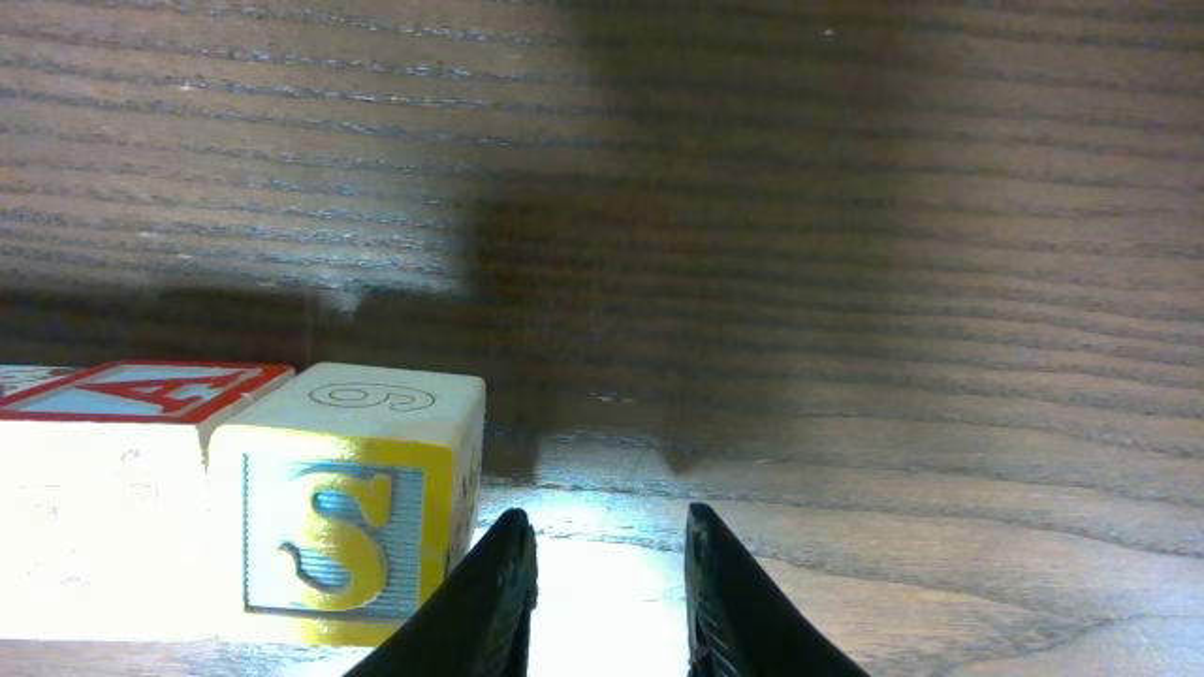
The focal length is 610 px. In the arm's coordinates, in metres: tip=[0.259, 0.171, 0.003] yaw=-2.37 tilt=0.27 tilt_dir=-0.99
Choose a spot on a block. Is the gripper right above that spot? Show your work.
Block: at (106, 431)
Spot straight below the gripper: (591, 515)
Gap right in the image ≈ -0.061 m
Gap up in the image ≈ 0.026 m
Image right, in the arm's axes = (cos(yaw), sin(yaw)) = (cos(-2.37), sin(-2.37)) = (-0.717, -0.697)
Image up, in the arm's axes = (-sin(yaw), cos(yaw)) = (0.697, -0.717)
Move = gap right × image right + gap up × image up = -0.061 × (-0.717, -0.697) + 0.026 × (0.697, -0.717) = (0.062, 0.024) m
Target = tip + move = (0.259, 0.171) + (0.062, 0.024) = (0.321, 0.195) m
Length of the move = √(0.062² + 0.024²) = 0.066 m
Lined up (within 0.02 m)? 0.066 ≥ 0.02, so no
